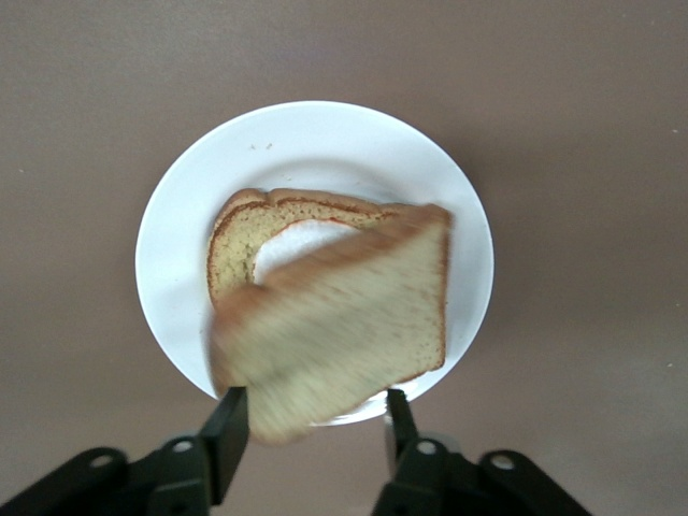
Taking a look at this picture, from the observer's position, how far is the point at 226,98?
0.820 ft

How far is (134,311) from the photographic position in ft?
0.98

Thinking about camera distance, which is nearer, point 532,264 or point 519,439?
point 532,264

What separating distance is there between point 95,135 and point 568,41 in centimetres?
29.4

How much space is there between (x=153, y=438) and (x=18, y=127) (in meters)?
0.25

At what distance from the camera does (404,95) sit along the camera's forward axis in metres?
0.26

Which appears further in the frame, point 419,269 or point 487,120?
point 487,120

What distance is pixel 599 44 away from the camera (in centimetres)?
25.1

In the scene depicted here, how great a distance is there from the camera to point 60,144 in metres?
0.25

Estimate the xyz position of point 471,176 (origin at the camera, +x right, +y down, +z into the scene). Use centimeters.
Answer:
(8.3, -5.5, 27.7)

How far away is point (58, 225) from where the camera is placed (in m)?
0.27

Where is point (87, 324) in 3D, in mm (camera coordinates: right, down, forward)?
(-189, 47, 301)

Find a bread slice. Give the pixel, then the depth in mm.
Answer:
(243, 231), 250 mm

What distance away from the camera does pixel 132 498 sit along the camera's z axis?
0.336ft

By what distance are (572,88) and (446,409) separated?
25.7 centimetres

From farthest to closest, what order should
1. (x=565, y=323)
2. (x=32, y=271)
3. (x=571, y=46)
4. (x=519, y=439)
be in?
(x=519, y=439), (x=565, y=323), (x=32, y=271), (x=571, y=46)

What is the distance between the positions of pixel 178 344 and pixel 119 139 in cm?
13.4

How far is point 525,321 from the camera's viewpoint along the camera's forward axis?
32.2 cm
